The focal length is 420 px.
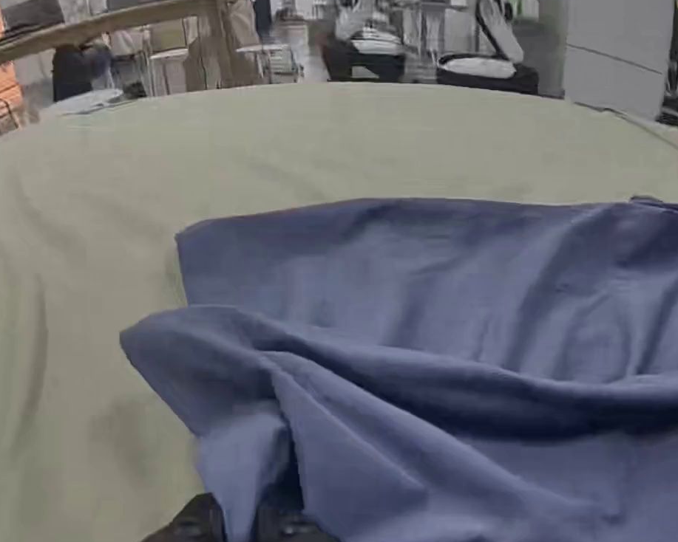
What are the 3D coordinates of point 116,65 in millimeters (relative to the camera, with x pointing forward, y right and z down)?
(2294, -1355, -1405)

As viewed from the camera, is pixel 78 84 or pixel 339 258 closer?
pixel 339 258

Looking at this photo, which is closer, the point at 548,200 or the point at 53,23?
the point at 548,200

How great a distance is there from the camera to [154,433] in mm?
181

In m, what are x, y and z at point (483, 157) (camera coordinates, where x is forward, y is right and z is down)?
(0.528, 0.192, -0.147)

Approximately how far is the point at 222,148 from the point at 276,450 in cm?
47.4

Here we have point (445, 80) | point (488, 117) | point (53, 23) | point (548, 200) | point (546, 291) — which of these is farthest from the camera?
point (445, 80)

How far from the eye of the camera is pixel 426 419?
0.570 ft

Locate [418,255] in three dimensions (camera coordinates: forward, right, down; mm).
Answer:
(302, 57, -11)

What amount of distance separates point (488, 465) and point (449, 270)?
0.532 feet

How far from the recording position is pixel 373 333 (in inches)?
9.14

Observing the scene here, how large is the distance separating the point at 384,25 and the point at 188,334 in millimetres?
4118

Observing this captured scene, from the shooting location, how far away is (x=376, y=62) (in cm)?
331.4

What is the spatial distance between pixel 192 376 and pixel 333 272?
0.455 ft

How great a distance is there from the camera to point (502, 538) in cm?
12.6

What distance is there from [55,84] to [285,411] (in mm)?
2584

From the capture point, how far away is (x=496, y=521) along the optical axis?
0.13 m

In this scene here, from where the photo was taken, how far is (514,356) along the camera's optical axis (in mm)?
224

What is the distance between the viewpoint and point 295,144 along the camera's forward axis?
1.763 feet

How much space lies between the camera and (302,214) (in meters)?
0.32

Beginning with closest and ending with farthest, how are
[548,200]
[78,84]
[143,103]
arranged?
[548,200] → [143,103] → [78,84]

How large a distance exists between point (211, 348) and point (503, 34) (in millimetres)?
3232

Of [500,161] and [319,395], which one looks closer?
[319,395]
